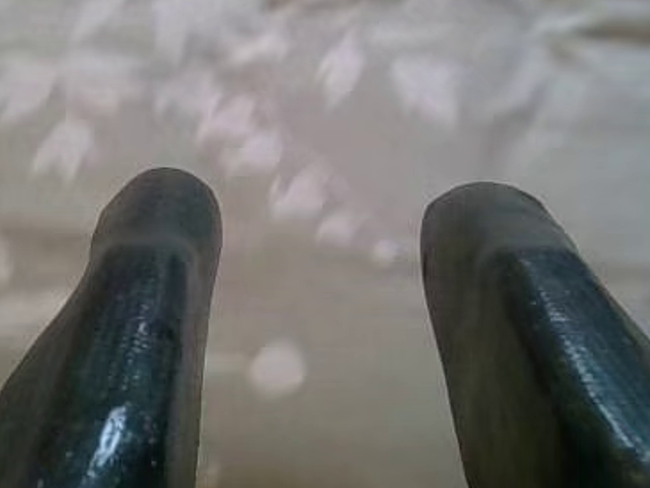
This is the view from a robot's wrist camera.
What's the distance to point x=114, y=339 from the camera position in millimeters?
~61 mm
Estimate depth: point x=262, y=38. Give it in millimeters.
~338 mm
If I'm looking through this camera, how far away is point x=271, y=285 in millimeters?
~301 mm
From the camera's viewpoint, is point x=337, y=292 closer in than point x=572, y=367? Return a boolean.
False
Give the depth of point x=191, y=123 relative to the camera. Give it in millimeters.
~320 mm
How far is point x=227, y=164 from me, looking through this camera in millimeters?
~315 mm
